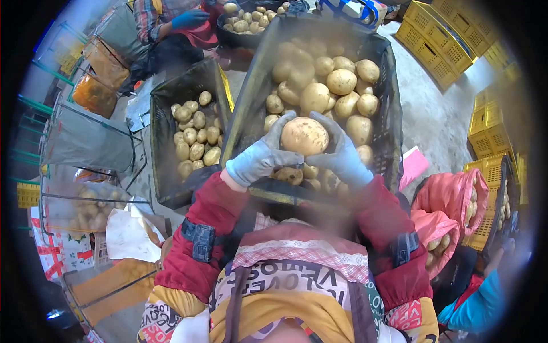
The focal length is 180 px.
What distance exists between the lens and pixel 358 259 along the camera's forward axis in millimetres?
254

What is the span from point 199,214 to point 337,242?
0.865ft

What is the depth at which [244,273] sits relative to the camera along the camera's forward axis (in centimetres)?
22.7

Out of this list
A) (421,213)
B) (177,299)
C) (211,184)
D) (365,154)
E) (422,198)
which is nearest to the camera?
(177,299)

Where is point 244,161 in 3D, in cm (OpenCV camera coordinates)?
(-5.2, -2.6, 29.8)

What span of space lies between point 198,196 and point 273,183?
0.158m

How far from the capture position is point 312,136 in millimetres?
289

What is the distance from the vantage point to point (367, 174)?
304mm

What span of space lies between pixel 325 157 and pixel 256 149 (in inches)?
4.82

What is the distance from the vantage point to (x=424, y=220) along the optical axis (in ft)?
1.588

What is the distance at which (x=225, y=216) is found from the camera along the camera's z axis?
31.5 cm

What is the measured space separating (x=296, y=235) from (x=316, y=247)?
0.059 m

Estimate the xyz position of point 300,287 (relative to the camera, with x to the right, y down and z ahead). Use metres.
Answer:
(0.038, 0.162, 0.217)

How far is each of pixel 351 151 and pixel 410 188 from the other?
27.44 inches

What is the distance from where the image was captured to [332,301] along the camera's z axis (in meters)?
0.182

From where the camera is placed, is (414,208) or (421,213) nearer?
(421,213)

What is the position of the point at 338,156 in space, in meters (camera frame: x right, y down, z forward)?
(0.116, -0.037, 0.302)

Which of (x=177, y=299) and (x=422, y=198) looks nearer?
(x=177, y=299)

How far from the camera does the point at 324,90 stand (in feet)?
1.425

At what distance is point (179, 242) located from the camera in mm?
282

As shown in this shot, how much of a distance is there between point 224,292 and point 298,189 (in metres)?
0.251

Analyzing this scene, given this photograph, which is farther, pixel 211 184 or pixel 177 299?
pixel 211 184

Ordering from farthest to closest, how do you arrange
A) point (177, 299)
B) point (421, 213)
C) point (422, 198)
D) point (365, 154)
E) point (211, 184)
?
point (422, 198) > point (421, 213) > point (365, 154) > point (211, 184) > point (177, 299)
